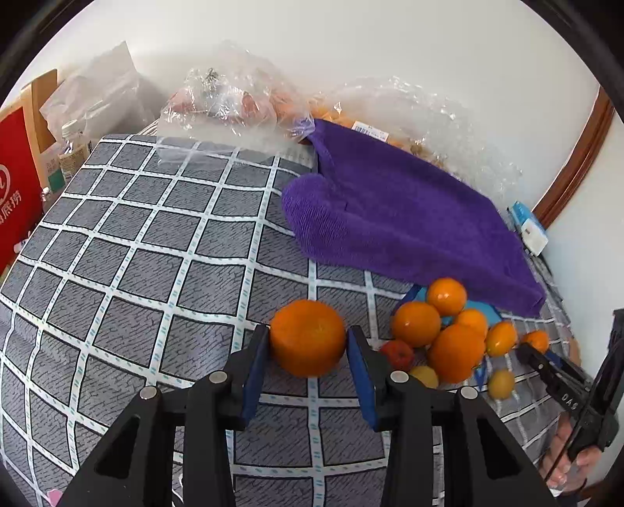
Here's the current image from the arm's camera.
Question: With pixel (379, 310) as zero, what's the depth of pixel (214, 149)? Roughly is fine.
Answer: ~5 cm

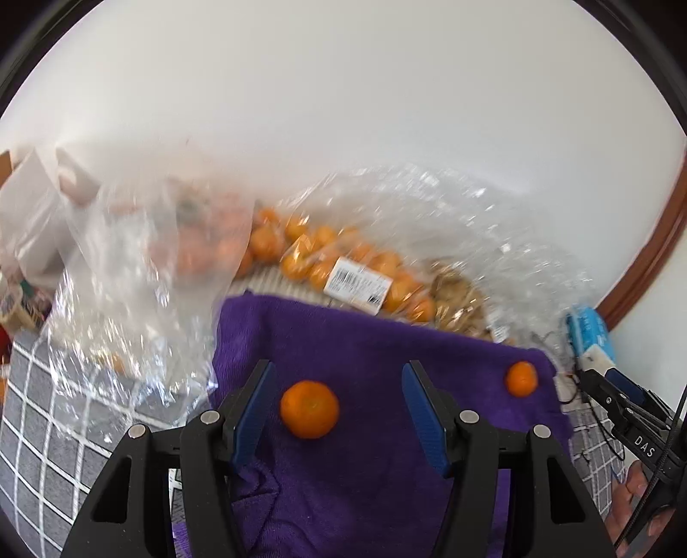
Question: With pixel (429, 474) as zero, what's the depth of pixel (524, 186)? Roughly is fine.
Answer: ~11 cm

